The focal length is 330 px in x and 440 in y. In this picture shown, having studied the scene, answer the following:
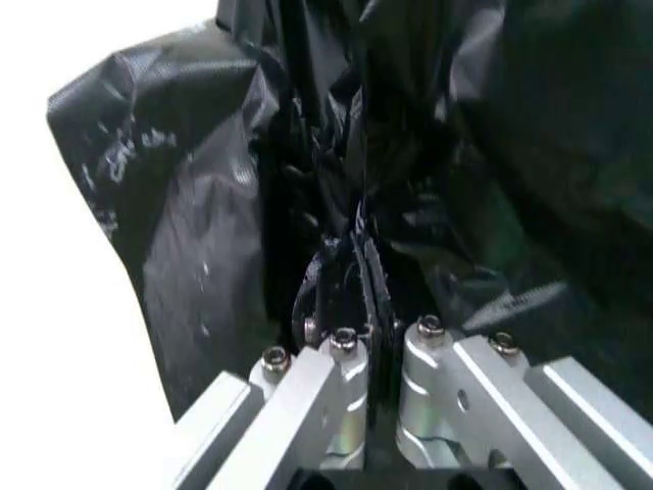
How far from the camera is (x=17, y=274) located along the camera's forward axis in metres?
0.295

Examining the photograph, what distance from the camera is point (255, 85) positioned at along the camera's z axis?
11.8 cm

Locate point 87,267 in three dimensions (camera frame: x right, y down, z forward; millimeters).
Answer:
(-189, 13, 263)

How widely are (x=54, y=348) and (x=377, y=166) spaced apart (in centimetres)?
34.8

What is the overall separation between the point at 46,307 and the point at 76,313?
0.037 meters

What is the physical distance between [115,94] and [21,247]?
24.5 cm

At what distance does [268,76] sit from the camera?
11.7 centimetres

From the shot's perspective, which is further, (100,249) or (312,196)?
(100,249)

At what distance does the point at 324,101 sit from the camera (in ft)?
0.399

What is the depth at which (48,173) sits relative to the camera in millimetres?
245

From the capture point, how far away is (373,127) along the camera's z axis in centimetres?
12.1

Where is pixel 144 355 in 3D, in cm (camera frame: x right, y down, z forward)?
(-14.7, 6.8, 27.1)

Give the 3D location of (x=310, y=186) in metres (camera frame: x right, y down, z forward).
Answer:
(-0.005, -0.018, 0.132)

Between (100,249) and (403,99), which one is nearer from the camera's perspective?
(403,99)

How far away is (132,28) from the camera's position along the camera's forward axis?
188 mm

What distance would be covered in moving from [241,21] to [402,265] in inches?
3.51

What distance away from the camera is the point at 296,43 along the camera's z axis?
0.386ft

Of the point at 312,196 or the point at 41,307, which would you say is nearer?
the point at 312,196

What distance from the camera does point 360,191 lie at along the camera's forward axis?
0.413 ft
